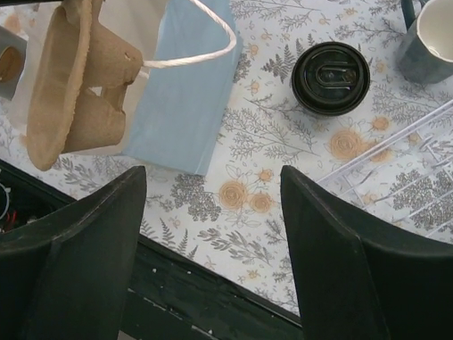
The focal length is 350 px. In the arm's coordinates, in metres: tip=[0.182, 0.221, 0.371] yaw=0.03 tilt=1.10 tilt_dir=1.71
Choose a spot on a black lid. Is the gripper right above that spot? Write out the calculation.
Black lid: at (331, 72)
Going straight down, the gripper lands at: (270, 197)
Offset right in the image ~ 0.081 m
Offset up in the image ~ 0.138 m
Image right, in the arm's axes = (cos(yaw), sin(yaw)) = (cos(0.03), sin(0.03)) = (1.000, 0.030)
Image up, in the arm's axes = (-sin(yaw), cos(yaw)) = (-0.030, 1.000)
Move = offset right * image right + offset up * image up = 0.081 * (1.000, 0.030) + 0.138 * (-0.030, 1.000) = (0.077, 0.140) m
Target = tip + move = (0.182, 0.221) + (0.077, 0.140) = (0.259, 0.361) m
Distance to move = sqrt(0.077**2 + 0.140**2) = 0.160 m
Lined up (within 0.02 m)? 0.160 >= 0.02, so no
